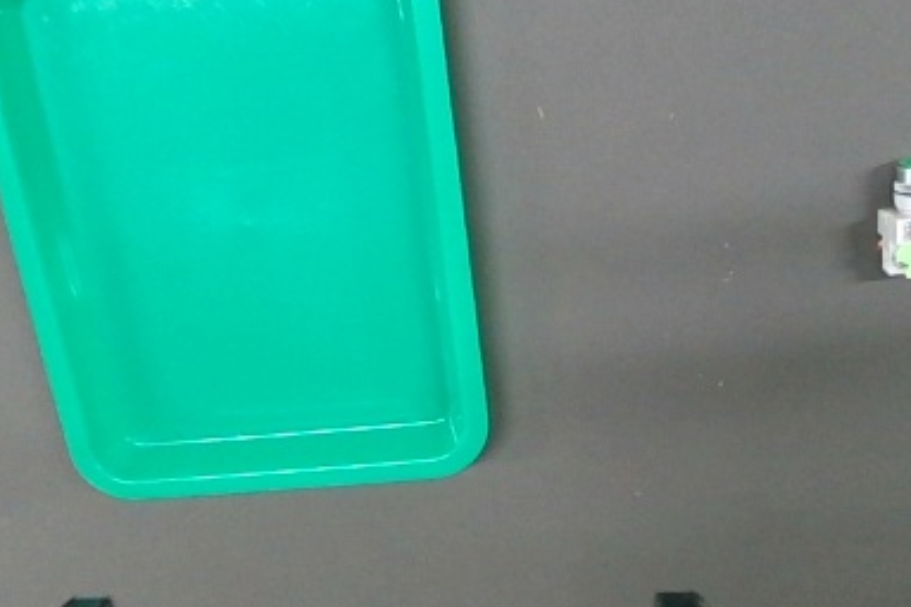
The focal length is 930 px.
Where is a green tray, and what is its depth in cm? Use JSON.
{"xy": [215, 96], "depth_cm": 52.6}
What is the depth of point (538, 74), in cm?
51.0
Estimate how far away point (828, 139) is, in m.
0.511
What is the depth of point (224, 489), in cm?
57.7
